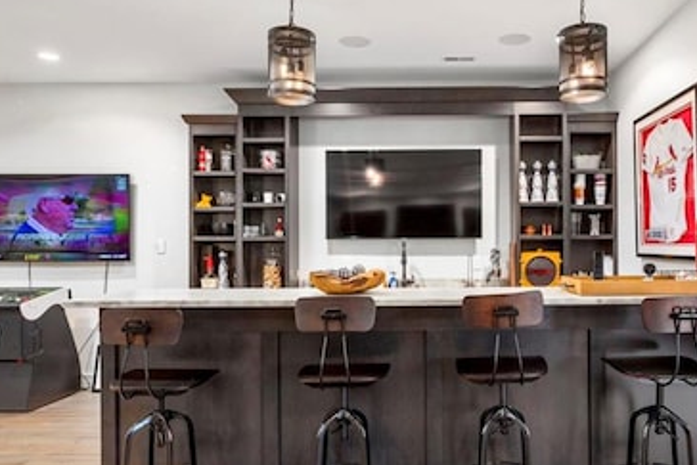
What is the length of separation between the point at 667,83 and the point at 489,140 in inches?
67.0

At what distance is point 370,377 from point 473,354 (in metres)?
0.60

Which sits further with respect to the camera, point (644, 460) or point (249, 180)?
point (249, 180)

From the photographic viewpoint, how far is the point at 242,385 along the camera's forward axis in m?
2.86

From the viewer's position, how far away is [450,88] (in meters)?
4.60

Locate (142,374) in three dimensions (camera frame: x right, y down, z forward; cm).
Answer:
(-87, 62, 258)

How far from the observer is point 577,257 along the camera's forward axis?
4648mm

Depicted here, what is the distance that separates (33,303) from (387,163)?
9.16ft

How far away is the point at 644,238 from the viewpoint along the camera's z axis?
3766 millimetres

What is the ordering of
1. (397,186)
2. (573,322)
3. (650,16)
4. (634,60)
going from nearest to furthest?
(573,322) → (650,16) → (634,60) → (397,186)

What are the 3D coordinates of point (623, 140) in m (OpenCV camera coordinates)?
(2.23, -0.75, 4.30)

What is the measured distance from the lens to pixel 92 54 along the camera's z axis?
4702mm

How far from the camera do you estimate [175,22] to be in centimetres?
394

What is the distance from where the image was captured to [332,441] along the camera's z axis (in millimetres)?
2826

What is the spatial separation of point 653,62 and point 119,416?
390cm

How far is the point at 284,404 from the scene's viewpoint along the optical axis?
283 cm

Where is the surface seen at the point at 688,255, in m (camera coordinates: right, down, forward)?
(2.06, 0.14, 3.14)

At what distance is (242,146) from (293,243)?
0.93m

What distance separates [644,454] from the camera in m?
2.15

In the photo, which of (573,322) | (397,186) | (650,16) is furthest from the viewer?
(397,186)

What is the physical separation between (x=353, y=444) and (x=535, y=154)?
3.09m

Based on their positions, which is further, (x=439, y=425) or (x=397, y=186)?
(x=397, y=186)

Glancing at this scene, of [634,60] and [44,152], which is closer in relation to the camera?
[634,60]
